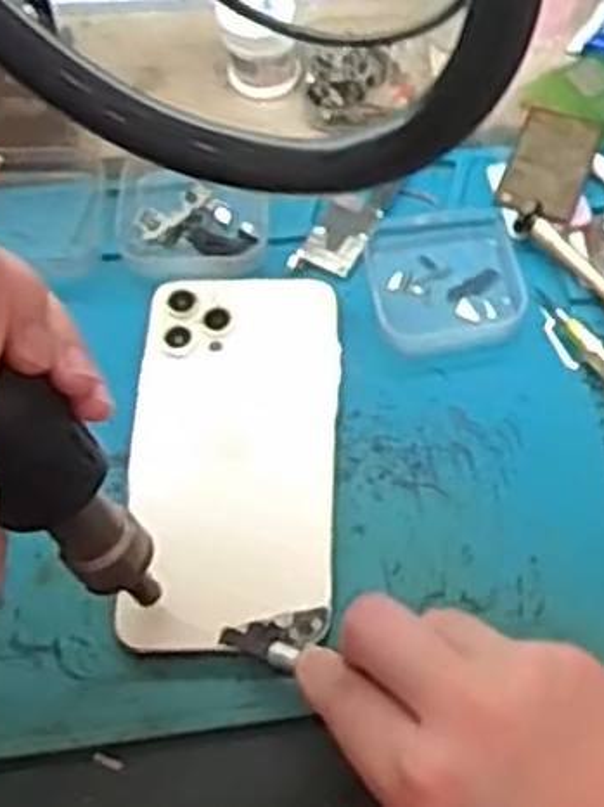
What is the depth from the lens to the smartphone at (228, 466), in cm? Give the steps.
Opposite edges: (237, 279), (221, 651)
Real span across the line of sight ≈ 14.4 cm
Span in pixels = √((237 - 221)² + (651 - 279)²) = 372 px
Focal length ≈ 1160 px
Depth = focal length · real span / span in pixels = 1160 · 14.4 / 372 = 44.9 cm
